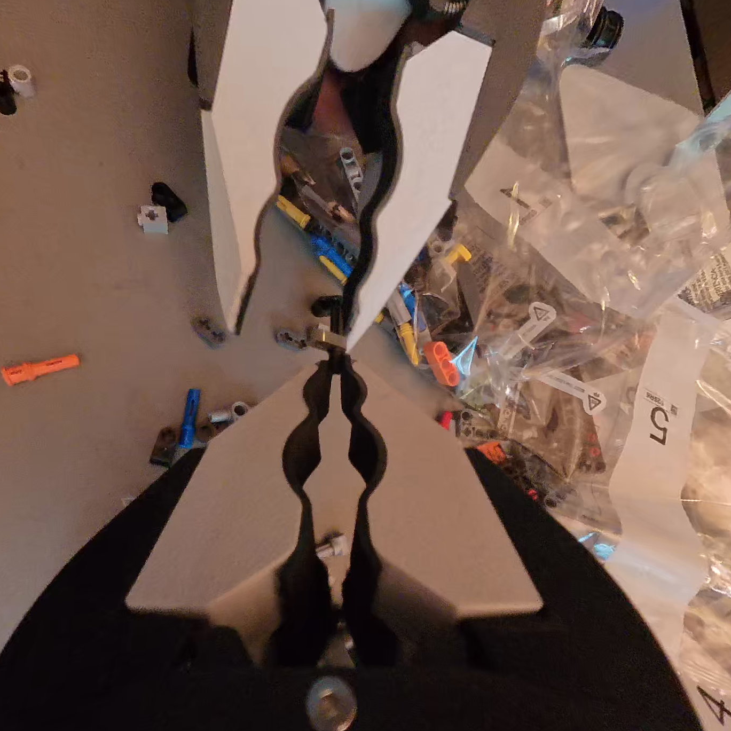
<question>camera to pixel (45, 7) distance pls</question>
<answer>19.6cm, roughly.</answer>
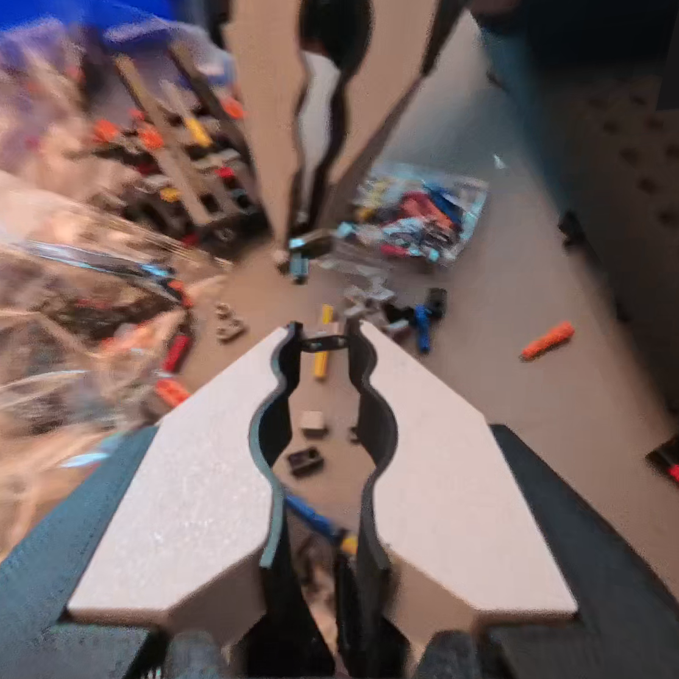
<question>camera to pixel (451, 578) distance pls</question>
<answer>6.4cm, roughly.</answer>
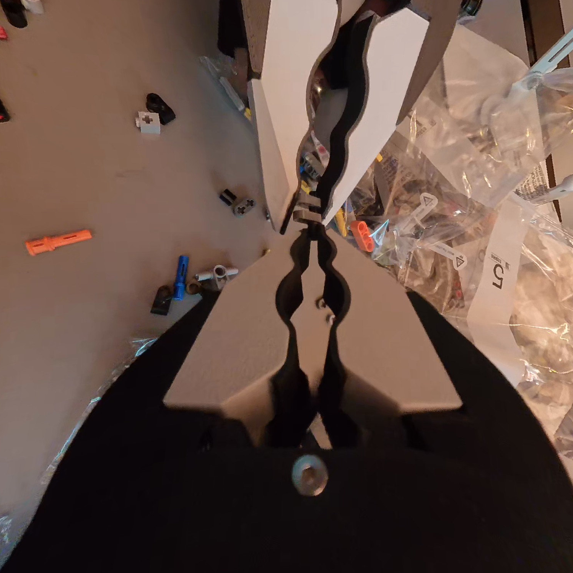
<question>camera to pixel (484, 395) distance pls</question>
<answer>6.4cm, roughly.</answer>
